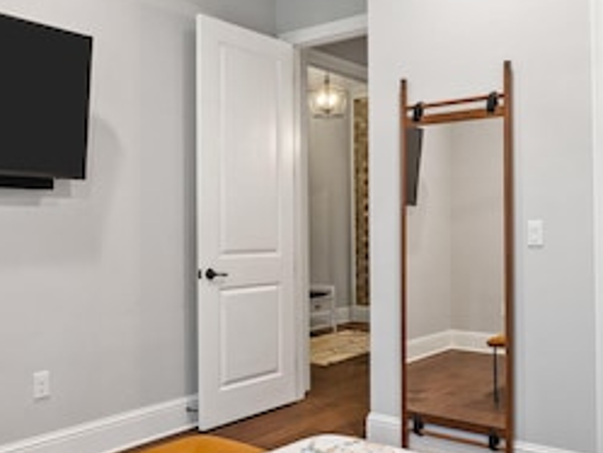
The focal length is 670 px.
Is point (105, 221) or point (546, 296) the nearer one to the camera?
point (546, 296)

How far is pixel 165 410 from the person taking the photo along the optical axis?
3.76 m

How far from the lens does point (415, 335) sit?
3.30m

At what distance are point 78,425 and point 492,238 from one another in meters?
2.23

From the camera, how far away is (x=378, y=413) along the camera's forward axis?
3.44m

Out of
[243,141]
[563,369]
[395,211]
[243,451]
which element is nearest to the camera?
[243,451]

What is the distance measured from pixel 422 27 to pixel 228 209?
1.50 metres

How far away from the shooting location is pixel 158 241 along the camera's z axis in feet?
12.4

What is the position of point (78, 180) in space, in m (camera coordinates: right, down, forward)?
(-1.08, -0.23, 3.33)

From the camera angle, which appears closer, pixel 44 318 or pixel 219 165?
pixel 44 318

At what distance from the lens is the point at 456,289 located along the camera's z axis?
10.5ft

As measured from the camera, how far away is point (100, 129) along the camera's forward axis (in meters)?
3.49

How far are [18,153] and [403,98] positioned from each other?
183 centimetres

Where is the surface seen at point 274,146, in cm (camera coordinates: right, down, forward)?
(-16, -51, 425)

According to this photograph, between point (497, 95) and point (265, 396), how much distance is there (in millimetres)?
2279

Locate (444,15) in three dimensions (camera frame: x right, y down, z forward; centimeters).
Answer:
(71, -103, 323)

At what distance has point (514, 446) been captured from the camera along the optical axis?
297 cm

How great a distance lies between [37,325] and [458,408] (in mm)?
2049

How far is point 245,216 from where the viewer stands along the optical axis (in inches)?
159

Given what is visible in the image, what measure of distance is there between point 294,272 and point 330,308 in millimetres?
2747

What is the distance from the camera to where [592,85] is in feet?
9.05

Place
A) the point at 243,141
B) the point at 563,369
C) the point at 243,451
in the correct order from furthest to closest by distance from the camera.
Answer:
the point at 243,141
the point at 563,369
the point at 243,451

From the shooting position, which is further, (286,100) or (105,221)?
(286,100)
